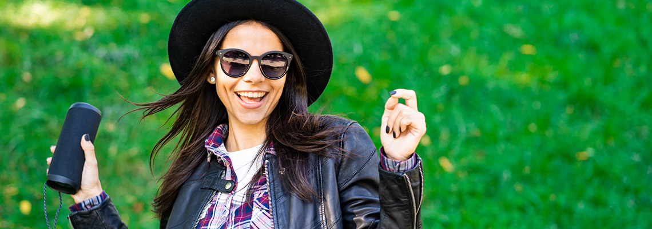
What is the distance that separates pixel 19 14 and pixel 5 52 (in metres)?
0.72

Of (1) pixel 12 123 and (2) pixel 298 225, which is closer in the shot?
(2) pixel 298 225

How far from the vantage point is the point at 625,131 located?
5.16 m

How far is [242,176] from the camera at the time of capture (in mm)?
2381

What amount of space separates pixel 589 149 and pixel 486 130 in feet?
2.77

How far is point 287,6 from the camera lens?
235 cm

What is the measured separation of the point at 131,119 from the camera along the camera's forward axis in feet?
17.2

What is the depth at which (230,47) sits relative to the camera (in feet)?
7.81

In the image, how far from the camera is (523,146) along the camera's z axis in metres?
4.97

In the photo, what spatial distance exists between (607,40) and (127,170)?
4.96 metres

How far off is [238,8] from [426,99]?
3282 mm

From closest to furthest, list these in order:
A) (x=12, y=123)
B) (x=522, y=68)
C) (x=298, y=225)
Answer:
(x=298, y=225) → (x=12, y=123) → (x=522, y=68)

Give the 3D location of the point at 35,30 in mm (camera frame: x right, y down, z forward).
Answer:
(-2881, -832, 5867)

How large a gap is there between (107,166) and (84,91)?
0.89m

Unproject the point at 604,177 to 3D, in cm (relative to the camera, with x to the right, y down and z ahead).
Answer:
(223, 50, 473)

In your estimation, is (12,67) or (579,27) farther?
(579,27)

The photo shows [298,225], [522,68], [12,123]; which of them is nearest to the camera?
[298,225]

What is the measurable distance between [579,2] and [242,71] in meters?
5.76

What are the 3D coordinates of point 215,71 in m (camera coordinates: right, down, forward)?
(-0.47, -0.18, 2.50)

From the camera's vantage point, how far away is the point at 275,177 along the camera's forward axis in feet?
7.53

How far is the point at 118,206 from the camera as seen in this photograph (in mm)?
4566

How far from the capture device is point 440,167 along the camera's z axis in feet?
15.6
